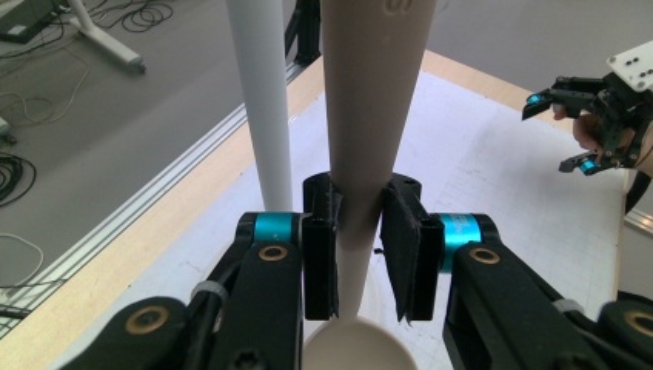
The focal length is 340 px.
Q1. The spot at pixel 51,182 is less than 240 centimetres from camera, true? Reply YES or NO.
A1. YES

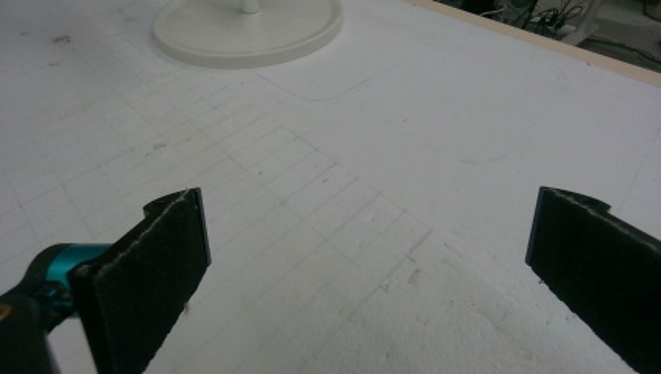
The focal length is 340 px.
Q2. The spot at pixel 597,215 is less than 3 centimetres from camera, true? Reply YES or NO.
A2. NO

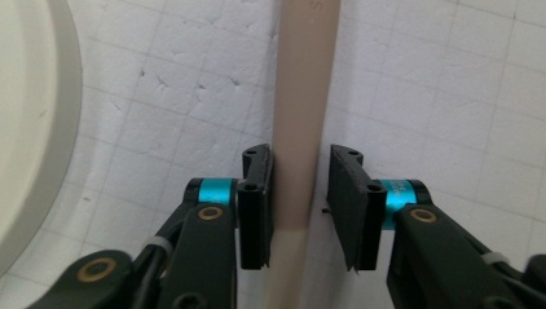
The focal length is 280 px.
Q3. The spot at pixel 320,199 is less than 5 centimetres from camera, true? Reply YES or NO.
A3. NO

